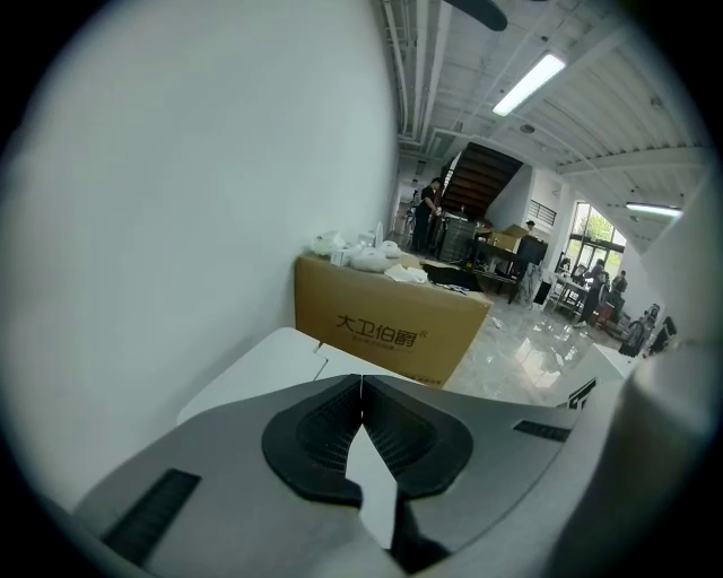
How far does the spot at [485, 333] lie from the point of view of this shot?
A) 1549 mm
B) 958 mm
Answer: A
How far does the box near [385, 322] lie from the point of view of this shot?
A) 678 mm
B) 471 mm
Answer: A
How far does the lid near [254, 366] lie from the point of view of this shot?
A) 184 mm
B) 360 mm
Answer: B
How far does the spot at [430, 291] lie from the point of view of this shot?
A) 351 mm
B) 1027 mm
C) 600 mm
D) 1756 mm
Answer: C
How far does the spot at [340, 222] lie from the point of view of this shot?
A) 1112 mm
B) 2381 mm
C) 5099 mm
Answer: A
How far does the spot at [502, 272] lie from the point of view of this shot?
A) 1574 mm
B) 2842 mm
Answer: B
